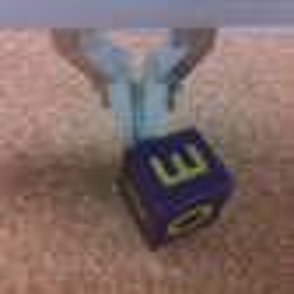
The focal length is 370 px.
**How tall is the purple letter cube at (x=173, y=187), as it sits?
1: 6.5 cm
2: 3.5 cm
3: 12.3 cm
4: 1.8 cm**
2

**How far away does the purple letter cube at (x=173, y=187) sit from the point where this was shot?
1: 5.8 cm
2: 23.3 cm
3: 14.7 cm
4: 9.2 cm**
3

